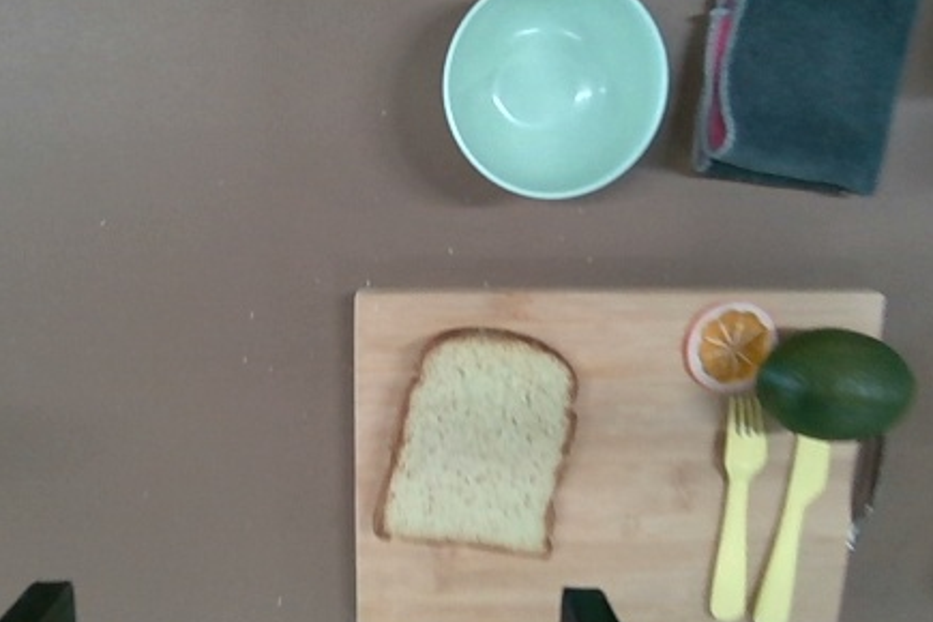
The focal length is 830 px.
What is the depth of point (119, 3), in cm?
47.7
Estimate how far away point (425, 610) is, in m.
0.557
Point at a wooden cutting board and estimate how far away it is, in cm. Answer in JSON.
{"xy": [640, 496], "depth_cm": 53.9}
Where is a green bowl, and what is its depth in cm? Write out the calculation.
Pixel: (554, 76)
Edges: (445, 82), (668, 82)
Apparent size = 668 - 445 = 223 px
Real size ≈ 11.8 cm
Depth = focal length * real size / apparent size = 830 * 11.8 / 223 = 43.9 cm
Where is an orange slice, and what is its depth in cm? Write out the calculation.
Pixel: (730, 339)
Edges: (707, 387), (749, 302)
Apparent size = sqrt((749 - 707)^2 + (387 - 302)^2) = 95 px
Real size ≈ 5.8 cm
Depth = focal length * real size / apparent size = 830 * 5.8 / 95 = 50.7 cm
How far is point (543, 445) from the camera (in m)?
0.517
